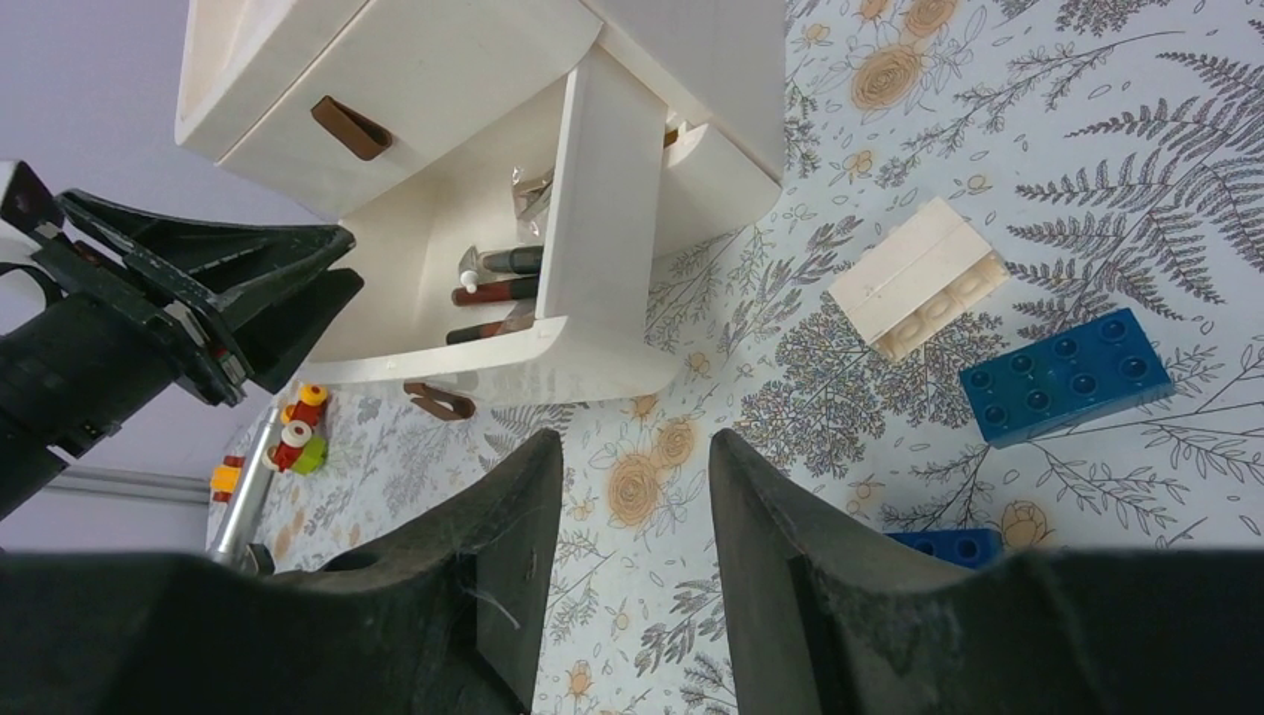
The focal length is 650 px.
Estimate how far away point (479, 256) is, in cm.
42.8
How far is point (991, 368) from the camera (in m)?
0.26
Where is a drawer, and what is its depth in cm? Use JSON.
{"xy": [428, 67], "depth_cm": 29.0}
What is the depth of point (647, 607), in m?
0.37
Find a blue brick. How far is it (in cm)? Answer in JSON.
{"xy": [1081, 376], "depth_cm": 23.6}
